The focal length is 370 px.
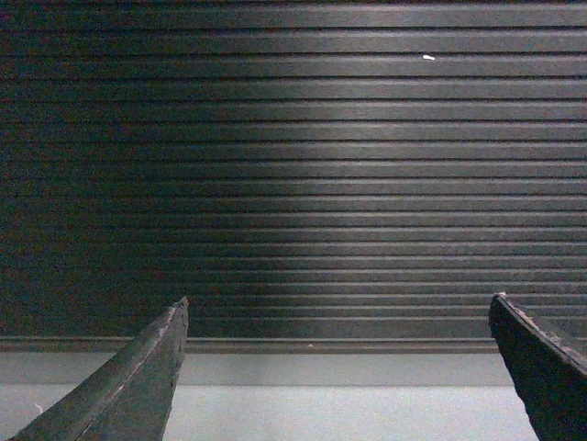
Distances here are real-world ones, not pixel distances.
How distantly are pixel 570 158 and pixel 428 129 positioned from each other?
171 millimetres

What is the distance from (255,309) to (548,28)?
1.559 ft

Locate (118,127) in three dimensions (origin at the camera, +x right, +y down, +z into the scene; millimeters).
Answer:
(-201, -111, 404)

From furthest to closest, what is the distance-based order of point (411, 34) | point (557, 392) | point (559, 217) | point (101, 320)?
point (101, 320), point (559, 217), point (411, 34), point (557, 392)

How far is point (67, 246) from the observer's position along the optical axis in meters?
0.484

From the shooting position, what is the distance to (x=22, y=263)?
499mm

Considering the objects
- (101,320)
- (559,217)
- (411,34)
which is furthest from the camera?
(101,320)

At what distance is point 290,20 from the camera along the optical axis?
1.161ft

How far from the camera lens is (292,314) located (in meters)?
0.548

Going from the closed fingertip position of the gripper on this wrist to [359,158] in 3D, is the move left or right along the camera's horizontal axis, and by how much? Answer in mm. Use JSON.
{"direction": "right", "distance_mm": 59}

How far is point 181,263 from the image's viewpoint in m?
0.496

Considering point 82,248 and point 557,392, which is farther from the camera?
point 82,248

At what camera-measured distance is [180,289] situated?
0.520m

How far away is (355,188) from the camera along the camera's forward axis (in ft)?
1.451

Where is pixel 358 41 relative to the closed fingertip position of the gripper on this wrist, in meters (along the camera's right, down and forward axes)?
(0.047, -0.207, 0.261)

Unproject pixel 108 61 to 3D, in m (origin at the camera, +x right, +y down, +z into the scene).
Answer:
(-0.196, -0.170, 0.373)

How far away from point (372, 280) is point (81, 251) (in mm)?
396

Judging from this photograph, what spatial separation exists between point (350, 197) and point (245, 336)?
0.916ft

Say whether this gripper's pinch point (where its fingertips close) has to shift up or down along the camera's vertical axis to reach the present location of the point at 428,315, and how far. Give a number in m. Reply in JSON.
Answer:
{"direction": "down", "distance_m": 0.107}

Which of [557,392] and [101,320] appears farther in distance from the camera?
[101,320]

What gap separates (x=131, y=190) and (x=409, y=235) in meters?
0.350

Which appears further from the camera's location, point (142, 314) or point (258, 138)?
point (142, 314)

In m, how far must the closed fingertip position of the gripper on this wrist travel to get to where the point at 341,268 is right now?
0.405

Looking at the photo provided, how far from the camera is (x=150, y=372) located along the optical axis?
0.079 m

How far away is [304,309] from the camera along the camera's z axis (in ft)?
1.777

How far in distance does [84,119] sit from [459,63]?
40.1 cm

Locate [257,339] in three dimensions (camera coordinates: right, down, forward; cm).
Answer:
(-6.8, 17.4, 57.2)
